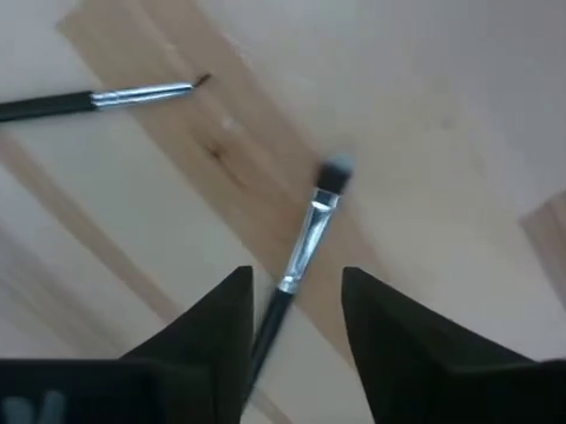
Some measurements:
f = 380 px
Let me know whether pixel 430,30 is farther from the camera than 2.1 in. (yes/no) Yes.
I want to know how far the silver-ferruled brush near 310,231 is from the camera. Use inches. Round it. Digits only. 5
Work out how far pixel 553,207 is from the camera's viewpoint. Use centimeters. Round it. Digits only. 15
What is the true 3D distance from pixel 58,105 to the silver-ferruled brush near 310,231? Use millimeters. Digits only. 89
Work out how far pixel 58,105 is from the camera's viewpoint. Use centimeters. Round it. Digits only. 11
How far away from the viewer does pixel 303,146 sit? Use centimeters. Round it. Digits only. 13
